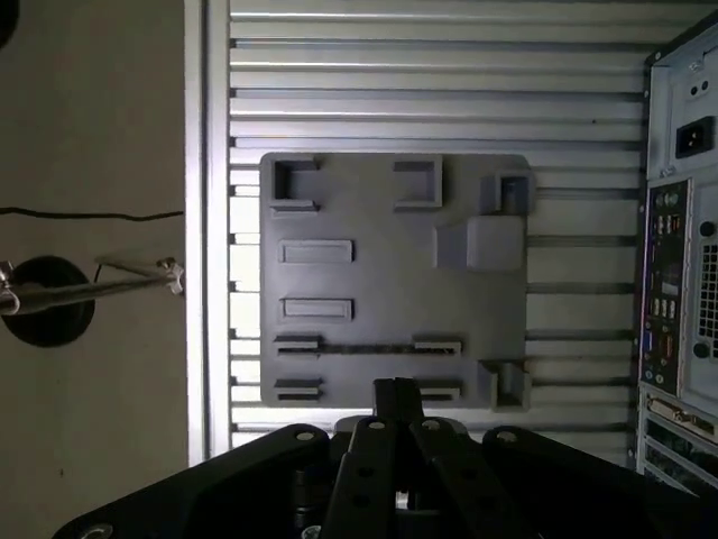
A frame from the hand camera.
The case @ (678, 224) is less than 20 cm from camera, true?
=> Nope
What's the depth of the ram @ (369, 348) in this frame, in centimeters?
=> 36.0 cm
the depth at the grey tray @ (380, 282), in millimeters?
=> 358 mm
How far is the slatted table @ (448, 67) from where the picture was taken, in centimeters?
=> 35.9 cm
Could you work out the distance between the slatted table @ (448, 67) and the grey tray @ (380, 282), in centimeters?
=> 18.3 cm
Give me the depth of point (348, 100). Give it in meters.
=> 0.360 m
